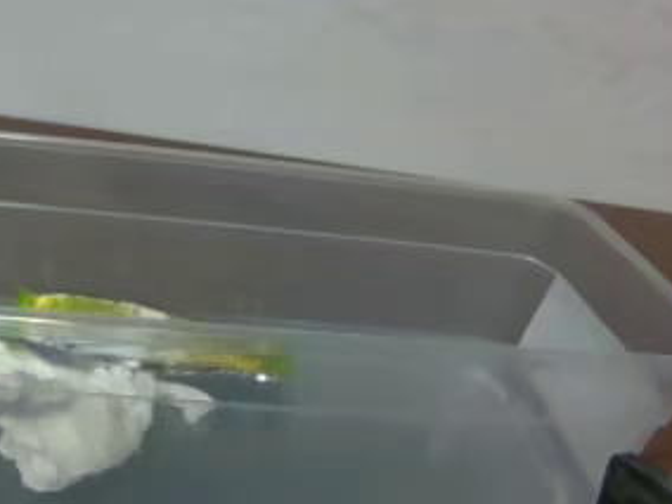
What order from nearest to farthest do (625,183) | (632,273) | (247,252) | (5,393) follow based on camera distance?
1. (5,393)
2. (632,273)
3. (247,252)
4. (625,183)

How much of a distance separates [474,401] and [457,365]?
2.0 centimetres

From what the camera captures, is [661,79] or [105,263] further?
[661,79]

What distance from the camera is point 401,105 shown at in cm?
62.8

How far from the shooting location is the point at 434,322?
415mm

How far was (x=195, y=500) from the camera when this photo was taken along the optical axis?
0.947 feet

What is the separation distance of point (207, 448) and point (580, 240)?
0.20 m

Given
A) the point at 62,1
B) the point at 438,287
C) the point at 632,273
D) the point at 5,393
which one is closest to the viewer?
the point at 5,393

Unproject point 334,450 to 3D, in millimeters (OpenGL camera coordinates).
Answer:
(-1, -74, -290)

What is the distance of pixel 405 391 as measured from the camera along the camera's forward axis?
0.28m

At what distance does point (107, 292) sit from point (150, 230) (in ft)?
0.13

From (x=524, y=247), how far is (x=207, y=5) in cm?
30.5

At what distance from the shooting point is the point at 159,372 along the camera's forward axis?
25.6 cm

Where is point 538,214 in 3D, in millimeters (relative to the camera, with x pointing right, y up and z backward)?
(93, 18, -381)

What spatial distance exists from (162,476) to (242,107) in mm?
377

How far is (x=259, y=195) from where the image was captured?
0.36 metres

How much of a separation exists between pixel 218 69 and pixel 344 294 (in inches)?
10.42

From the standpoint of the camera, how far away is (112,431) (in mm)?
269

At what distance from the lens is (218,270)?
37.3 cm

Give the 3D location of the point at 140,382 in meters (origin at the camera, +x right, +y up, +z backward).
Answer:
(-0.067, -0.045, -0.257)

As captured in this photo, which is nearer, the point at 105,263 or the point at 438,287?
the point at 105,263

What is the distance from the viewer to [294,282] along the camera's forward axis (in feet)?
1.27

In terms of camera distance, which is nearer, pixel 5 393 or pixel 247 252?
pixel 5 393
